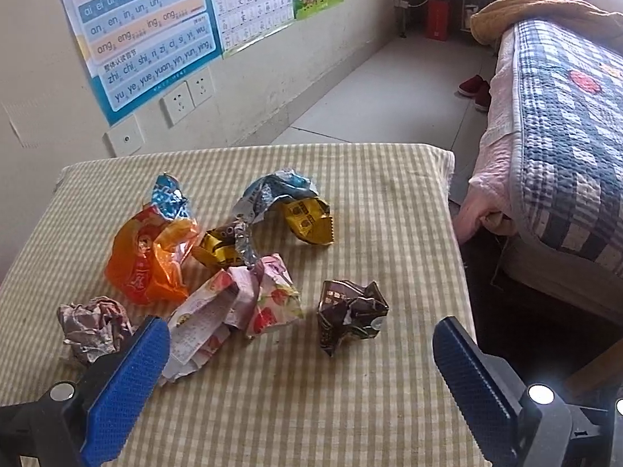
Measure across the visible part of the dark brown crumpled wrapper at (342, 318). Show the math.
True size ≈ 4.9 cm
Endpoints: (317, 318), (385, 318)
Size in the image = 385 - 317 = 68 px
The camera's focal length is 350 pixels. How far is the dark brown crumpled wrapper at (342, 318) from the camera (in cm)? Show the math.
Distance = focal length · true size / size in the image = 350 · 4.9 / 68 = 25.2 cm
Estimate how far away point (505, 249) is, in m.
0.378
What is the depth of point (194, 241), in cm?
33.7
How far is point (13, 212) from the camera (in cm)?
53.3
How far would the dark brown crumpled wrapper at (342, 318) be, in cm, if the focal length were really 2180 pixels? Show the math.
Distance = focal length · true size / size in the image = 2180 · 4.9 / 68 = 157.1 cm
